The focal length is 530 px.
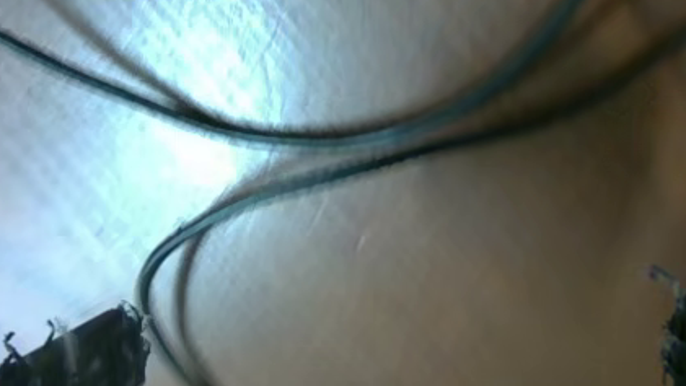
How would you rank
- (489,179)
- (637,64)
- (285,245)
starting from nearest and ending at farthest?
(637,64) → (489,179) → (285,245)

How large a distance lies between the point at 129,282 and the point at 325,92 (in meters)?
0.107

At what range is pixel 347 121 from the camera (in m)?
0.155

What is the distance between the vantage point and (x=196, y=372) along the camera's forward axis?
0.211m

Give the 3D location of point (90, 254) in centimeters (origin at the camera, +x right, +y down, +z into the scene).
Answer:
(-9.1, 2.2, 20.1)

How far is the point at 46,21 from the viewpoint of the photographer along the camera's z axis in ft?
0.551

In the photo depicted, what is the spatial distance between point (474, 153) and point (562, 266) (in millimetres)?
44

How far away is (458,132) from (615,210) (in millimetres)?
50

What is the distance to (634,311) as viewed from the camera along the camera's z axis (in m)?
0.155

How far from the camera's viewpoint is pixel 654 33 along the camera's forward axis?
12.4 cm

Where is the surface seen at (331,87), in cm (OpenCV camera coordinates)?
(-0.3, -3.1, 15.2)

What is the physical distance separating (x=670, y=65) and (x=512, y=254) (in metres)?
0.068

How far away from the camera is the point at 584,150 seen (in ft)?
0.459

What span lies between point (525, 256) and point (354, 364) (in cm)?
7.3

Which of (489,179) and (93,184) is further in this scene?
(93,184)

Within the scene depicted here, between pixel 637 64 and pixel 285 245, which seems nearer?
pixel 637 64

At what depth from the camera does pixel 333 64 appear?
14.9 cm

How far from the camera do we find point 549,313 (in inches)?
6.41

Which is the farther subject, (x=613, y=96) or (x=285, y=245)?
(x=285, y=245)

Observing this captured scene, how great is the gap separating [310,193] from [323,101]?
0.098ft

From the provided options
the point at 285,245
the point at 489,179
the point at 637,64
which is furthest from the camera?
the point at 285,245

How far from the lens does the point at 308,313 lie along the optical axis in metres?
0.186

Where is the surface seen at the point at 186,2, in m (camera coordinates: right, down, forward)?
(-0.045, -0.055, 0.153)
